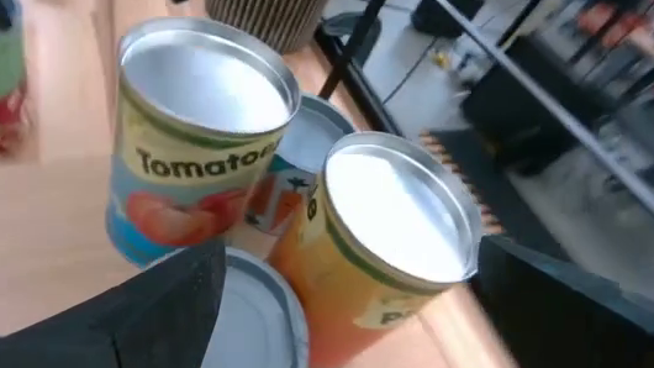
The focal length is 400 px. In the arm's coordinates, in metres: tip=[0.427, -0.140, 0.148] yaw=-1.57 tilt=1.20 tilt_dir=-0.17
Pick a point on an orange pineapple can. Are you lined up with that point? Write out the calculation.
Orange pineapple can: pixel (376, 247)
Spot straight below the gripper: (284, 337)
Offset right in the picture: about 0.015 m
Offset up in the picture: about 0.014 m
Picture right, in the arm's axes = (cos(yaw), sin(yaw)) = (cos(-1.57), sin(-1.57)) = (0.001, -1.000)
Picture up, in the arm's axes = (-sin(yaw), cos(yaw)) = (1.000, 0.001)
Move = offset right * picture right + offset up * picture up = 0.015 * (0.001, -1.000) + 0.014 * (1.000, 0.001) = (0.014, -0.015) m
New position = tip + move = (0.427, -0.140) + (0.014, -0.015) = (0.441, -0.155) m
Length of the move = sqrt(0.014^2 + (-0.015)^2) = 0.021 m
Lined up (within 0.02 m)? 0.021 >= 0.02, so no
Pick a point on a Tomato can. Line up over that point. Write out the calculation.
Tomato can: pixel (206, 84)
Spot straight below the gripper: (284, 337)
Offset right in the picture: about -0.054 m
Offset up in the picture: about 0.065 m
Picture right, in the arm's axes = (cos(yaw), sin(yaw)) = (cos(-1.57), sin(-1.57)) = (0.001, -1.000)
Picture up, in the arm's axes = (-sin(yaw), cos(yaw)) = (1.000, 0.001)
Move = offset right * picture right + offset up * picture up = -0.054 * (0.001, -1.000) + 0.065 * (1.000, 0.001) = (0.065, 0.054) m
New position = tip + move = (0.427, -0.140) + (0.065, 0.054) = (0.492, -0.086) m
Length of the move = sqrt(0.065^2 + 0.054^2) = 0.085 m
Already lined up (within 0.02 m)? 0.085 >= 0.02, so no
